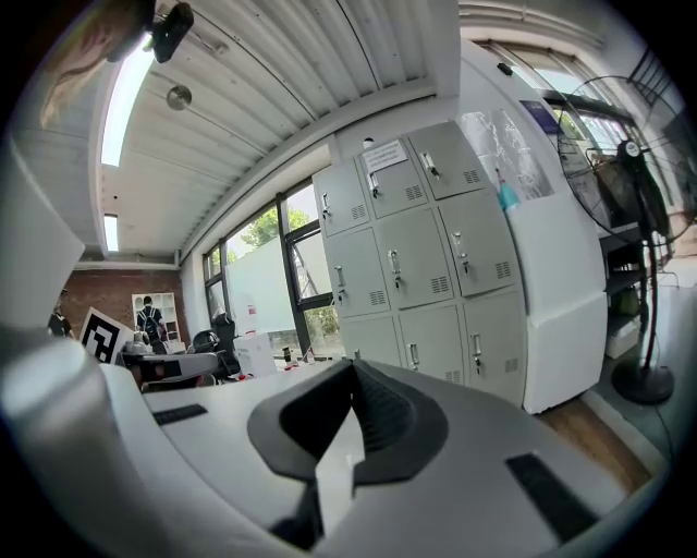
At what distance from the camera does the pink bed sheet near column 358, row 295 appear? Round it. I'd need a view that shows the pink bed sheet, and this one doesn't.
